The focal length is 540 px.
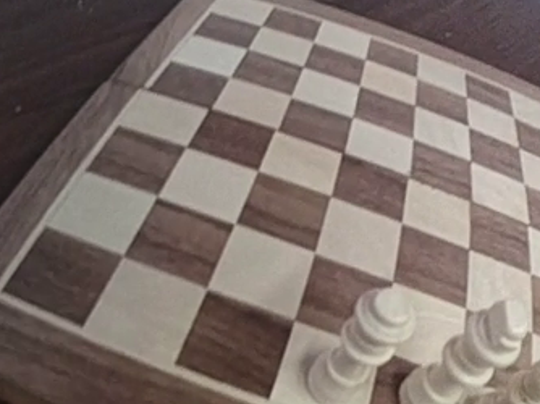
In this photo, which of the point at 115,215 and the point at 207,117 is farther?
the point at 207,117

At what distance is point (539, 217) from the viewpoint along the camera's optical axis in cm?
23.9

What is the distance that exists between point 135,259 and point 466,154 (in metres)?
0.169

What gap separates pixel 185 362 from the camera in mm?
157

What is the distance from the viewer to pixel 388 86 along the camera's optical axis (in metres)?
0.284

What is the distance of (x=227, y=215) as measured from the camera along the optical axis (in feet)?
0.654

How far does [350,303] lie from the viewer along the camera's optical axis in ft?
0.607

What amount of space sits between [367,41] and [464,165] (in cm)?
10.6

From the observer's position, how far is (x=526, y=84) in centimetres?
32.9

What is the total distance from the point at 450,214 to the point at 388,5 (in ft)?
0.832

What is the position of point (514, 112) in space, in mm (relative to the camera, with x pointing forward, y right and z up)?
(300, 145, 54)

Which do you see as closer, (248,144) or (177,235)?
(177,235)

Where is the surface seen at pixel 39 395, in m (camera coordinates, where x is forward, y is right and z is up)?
(0.140, -0.066, -0.056)

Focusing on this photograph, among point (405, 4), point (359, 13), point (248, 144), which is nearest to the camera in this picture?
point (248, 144)

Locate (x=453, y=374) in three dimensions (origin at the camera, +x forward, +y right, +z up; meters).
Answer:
(0.139, 0.051, -0.046)

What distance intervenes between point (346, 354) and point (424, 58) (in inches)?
8.96

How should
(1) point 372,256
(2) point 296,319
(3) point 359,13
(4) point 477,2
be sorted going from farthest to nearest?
(4) point 477,2
(3) point 359,13
(1) point 372,256
(2) point 296,319

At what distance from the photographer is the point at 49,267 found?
169 mm

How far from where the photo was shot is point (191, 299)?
0.173 metres

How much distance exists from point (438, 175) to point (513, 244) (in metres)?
0.046

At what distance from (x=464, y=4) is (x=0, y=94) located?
1.324ft

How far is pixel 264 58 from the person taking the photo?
0.277 m
